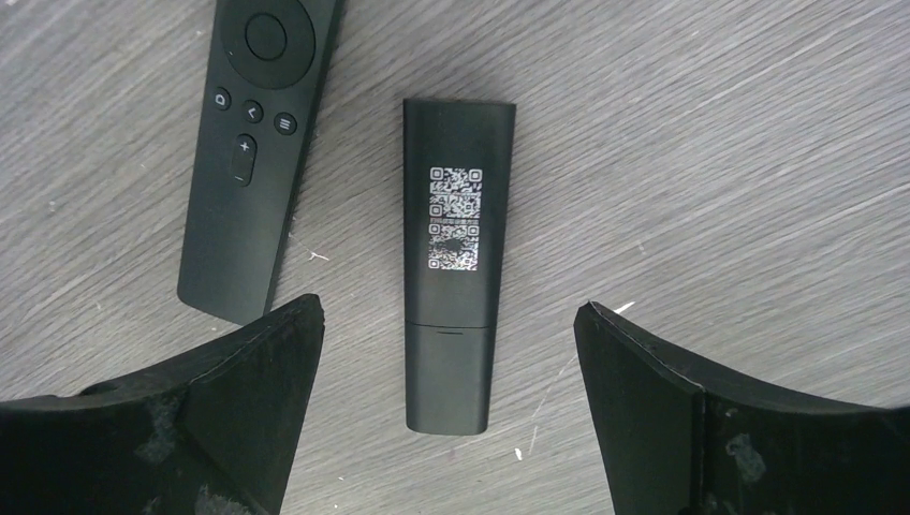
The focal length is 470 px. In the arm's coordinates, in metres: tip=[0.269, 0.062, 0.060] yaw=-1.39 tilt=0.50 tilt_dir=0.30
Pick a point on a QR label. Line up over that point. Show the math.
QR label: at (456, 263)
Where the gripper would land: (455, 267)
Offset right in the picture ≈ 0.000 m
Offset up in the picture ≈ 0.001 m
Picture right, in the arm's axes = (cos(yaw), sin(yaw)) = (cos(-1.39), sin(-1.39)) = (0.180, -0.984)
Picture up, in the arm's axes = (-sin(yaw), cos(yaw)) = (0.984, 0.180)
Move = offset right × picture right + offset up × picture up = 0.000 × (0.180, -0.984) + 0.001 × (0.984, 0.180) = (0.001, 0.000) m
New position = tip + move = (0.269, 0.062) + (0.001, 0.000) = (0.270, 0.062) m
Distance to move = √(0.001² + 0.000²) = 0.001 m
Lined up to begin with (within 0.02 m)? 0.001 < 0.02, so yes
